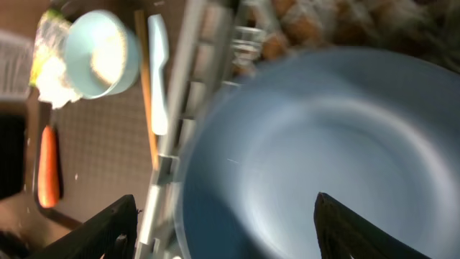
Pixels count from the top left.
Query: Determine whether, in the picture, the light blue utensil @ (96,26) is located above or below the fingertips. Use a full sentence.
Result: In the picture, the light blue utensil @ (96,26) is above the fingertips.
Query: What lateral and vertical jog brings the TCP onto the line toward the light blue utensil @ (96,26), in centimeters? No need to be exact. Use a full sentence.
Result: The in-plane displacement between the gripper axis and the light blue utensil @ (96,26) amounts to 19 cm to the left and 7 cm up.
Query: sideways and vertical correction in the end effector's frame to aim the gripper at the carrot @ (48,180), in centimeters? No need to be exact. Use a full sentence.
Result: Aligning the claw with the carrot @ (48,180) in the tool frame takes 32 cm to the left and 18 cm down.
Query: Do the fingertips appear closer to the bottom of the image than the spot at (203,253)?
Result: No.
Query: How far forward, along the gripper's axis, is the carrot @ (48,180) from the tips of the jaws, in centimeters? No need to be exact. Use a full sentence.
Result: Ignoring sideways offset, the carrot @ (48,180) is ahead of the fingertips along the tool axis by 26 cm.
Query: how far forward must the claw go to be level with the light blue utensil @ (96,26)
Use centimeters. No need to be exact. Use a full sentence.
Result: Along where the gripper points, the separation between its tips and the light blue utensil @ (96,26) is 29 cm.
